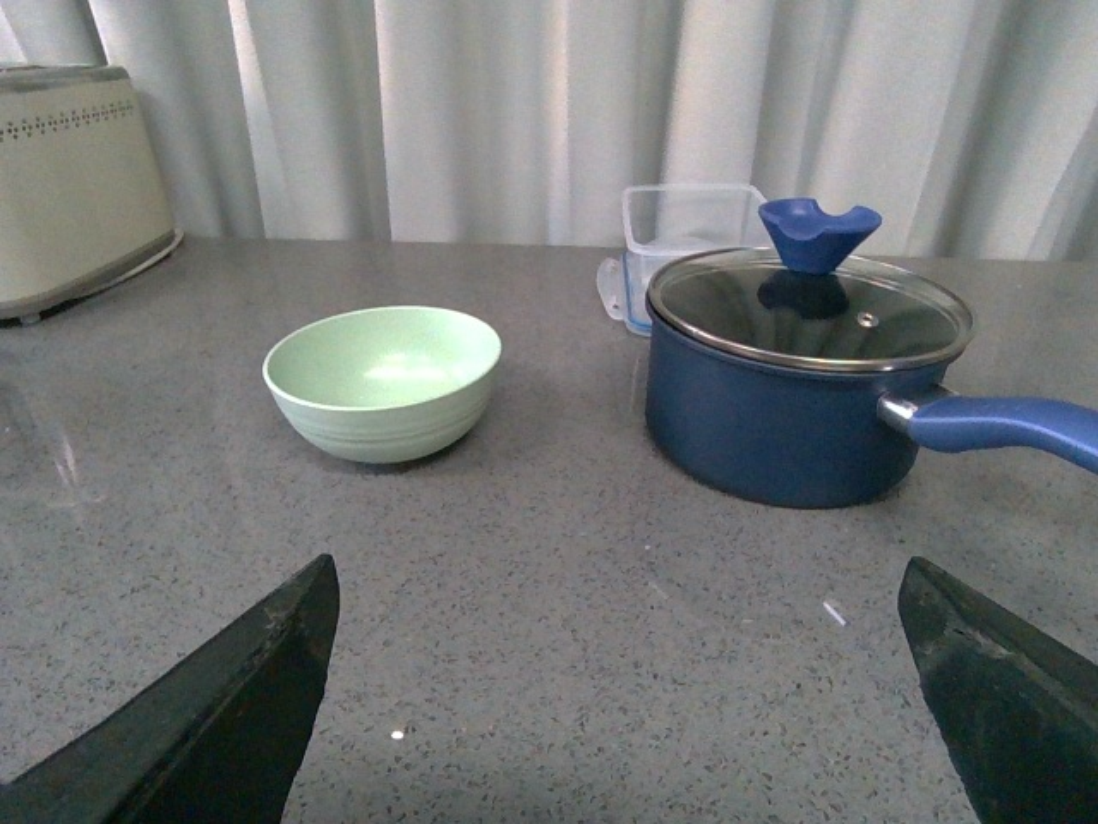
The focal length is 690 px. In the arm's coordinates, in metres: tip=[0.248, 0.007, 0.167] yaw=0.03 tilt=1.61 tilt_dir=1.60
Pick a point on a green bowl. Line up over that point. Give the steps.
Green bowl: at (381, 378)
Where the gripper would land: below the image
Error right in the image ~ -0.124 m
Error up in the image ~ 0.335 m
Image right, in the arm's axes = (cos(yaw), sin(yaw)) = (cos(0.03), sin(0.03)) = (1.000, 0.030)
Image up, in the arm's axes = (-sin(yaw), cos(yaw)) = (-0.030, 1.000)
Move = error right * image right + error up * image up = -0.124 * (1.000, 0.030) + 0.335 * (-0.030, 1.000) = (-0.134, 0.331) m
New position = tip + move = (0.248, 0.007) + (-0.134, 0.331) = (0.114, 0.338) m
Length of the move = sqrt((-0.134)**2 + 0.331**2) = 0.357 m
Already lined up (within 0.02 m)? 0.357 >= 0.02, so no
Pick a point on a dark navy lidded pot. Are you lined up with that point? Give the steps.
Dark navy lidded pot: at (808, 368)
Where the gripper would land: below the image
Error right in the image ~ 0.108 m
Error up in the image ~ 0.208 m
Image right, in the arm's axes = (cos(yaw), sin(yaw)) = (cos(0.03), sin(0.03)) = (1.000, 0.030)
Image up, in the arm's axes = (-sin(yaw), cos(yaw)) = (-0.030, 1.000)
Move = error right * image right + error up * image up = 0.108 * (1.000, 0.030) + 0.208 * (-0.030, 1.000) = (0.102, 0.211) m
New position = tip + move = (0.248, 0.007) + (0.102, 0.211) = (0.350, 0.218) m
Length of the move = sqrt(0.102**2 + 0.211**2) = 0.234 m
Lined up (within 0.02 m)? 0.234 >= 0.02, so no
